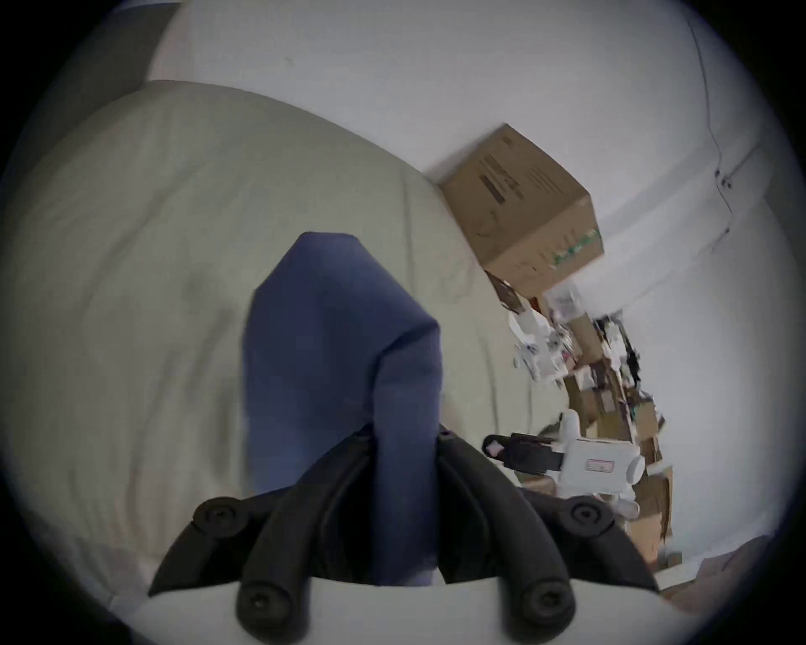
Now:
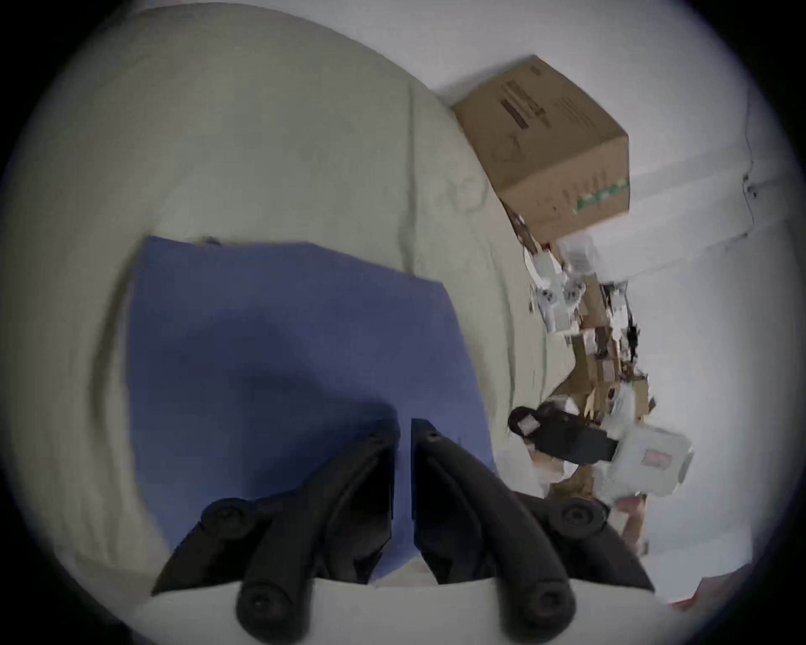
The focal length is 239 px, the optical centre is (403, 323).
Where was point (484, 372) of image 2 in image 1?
[470, 420]
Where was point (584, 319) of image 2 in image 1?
[578, 359]
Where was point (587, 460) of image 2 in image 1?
[538, 470]
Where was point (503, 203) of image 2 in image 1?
[488, 274]
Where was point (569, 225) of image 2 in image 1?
[551, 278]
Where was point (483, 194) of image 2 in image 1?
[470, 274]
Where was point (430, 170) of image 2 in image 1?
[424, 272]
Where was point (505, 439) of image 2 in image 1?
hidden
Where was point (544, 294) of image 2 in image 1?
[528, 348]
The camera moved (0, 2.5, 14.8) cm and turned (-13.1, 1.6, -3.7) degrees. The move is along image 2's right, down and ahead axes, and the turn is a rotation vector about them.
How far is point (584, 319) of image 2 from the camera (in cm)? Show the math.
In image 1: (578, 359)
Lens distortion: too large to triangulate
Depth ~ 127.4 cm
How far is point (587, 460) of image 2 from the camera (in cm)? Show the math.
In image 1: (538, 470)
Lens distortion: too large to triangulate
Depth ~ 16.3 cm
